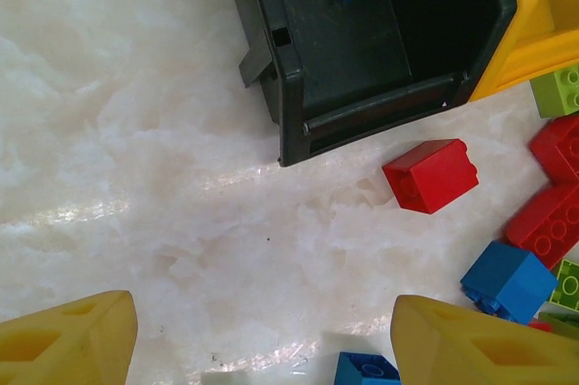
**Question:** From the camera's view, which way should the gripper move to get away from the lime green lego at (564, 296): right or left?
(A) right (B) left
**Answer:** B

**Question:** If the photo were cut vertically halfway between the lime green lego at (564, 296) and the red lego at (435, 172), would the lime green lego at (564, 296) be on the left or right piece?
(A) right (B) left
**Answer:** A

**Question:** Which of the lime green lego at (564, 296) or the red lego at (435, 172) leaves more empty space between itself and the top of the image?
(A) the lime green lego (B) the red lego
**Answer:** A

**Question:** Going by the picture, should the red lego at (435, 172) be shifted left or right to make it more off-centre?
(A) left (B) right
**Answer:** B

